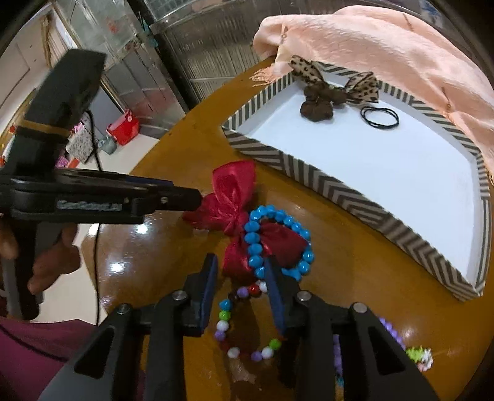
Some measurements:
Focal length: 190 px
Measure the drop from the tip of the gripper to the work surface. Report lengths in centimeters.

I'd estimate 3.0 cm.

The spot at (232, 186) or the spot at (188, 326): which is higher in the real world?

The spot at (188, 326) is higher.

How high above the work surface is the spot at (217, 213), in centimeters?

It's 2.0 cm up.

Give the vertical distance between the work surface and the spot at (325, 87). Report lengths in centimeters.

Its height is 2.7 cm.

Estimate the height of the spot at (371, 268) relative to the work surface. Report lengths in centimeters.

Its height is 0.0 cm.

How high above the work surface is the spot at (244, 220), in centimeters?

It's 2.2 cm up.

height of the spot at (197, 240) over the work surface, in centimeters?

It's 0.0 cm up.

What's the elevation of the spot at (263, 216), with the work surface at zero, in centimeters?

It's 1.9 cm up.

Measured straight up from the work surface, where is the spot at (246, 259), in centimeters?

It's 1.9 cm up.

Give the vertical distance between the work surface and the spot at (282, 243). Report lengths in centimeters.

Its height is 1.7 cm.

